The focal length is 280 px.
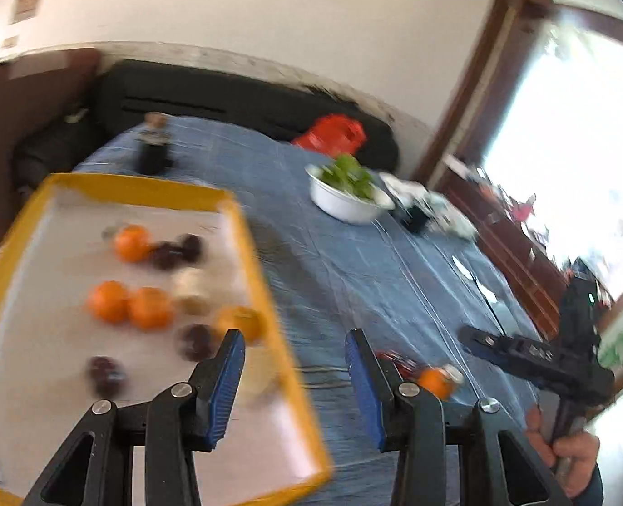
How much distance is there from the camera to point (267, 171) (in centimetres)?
52.5

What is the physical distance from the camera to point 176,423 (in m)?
0.057

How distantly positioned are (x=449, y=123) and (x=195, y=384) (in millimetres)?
1958

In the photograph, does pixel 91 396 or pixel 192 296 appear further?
pixel 192 296

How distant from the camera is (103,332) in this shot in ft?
0.534

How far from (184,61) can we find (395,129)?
146.5 centimetres

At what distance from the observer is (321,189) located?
17.14 inches

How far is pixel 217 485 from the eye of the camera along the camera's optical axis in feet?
0.396

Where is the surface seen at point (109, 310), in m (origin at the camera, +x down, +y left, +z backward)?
(0.041, 0.148, -0.163)

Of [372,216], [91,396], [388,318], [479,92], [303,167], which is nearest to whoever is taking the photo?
[91,396]

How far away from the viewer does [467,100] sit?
1.425m

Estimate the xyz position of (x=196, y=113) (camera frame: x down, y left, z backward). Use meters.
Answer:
(-0.756, 0.603, -1.275)

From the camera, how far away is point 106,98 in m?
1.045

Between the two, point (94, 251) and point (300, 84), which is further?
point (300, 84)

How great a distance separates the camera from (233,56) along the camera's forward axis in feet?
4.311

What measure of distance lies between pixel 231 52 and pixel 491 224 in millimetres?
1693

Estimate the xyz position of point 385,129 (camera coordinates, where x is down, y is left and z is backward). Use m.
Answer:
(-0.776, -0.471, -1.588)

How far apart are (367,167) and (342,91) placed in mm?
532

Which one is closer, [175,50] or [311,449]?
[311,449]

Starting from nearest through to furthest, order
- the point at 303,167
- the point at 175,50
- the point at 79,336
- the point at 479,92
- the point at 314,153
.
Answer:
the point at 79,336
the point at 303,167
the point at 314,153
the point at 175,50
the point at 479,92

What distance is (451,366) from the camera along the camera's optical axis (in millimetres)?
267

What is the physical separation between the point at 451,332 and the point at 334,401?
21.9 cm

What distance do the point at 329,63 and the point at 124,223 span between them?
1.696 metres
